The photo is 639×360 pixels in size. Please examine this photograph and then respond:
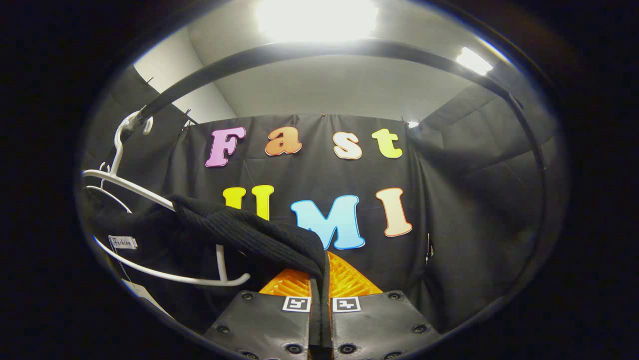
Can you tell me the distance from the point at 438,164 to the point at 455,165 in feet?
0.448

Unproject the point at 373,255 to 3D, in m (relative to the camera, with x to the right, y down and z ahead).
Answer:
(0.259, 0.401, 0.689)

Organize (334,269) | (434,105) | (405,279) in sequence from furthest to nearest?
(434,105), (405,279), (334,269)

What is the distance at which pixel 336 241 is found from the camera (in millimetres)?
720

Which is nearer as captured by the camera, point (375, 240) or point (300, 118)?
point (375, 240)

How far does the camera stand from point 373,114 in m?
2.656

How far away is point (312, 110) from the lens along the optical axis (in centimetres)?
256.8

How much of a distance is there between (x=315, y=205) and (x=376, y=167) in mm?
454

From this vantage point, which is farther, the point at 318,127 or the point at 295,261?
the point at 318,127

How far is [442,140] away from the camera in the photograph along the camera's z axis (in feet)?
2.424

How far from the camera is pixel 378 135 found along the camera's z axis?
1058mm

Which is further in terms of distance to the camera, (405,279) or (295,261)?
(405,279)

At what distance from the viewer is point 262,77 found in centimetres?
170.0

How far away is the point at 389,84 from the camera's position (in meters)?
1.903

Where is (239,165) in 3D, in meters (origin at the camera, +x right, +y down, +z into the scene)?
(-0.496, -0.131, 0.880)

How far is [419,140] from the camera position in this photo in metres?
0.941

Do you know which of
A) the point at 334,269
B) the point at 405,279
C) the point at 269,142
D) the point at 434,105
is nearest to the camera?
the point at 334,269

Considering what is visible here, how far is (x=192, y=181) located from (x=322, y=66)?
2192 mm

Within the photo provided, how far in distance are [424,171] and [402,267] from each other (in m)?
0.680

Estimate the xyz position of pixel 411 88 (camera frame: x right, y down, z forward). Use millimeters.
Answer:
(1507, -1806, 1885)

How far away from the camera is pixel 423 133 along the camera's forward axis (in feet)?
2.997

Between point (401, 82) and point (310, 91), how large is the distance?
58.72 inches

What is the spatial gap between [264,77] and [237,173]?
6.284 ft
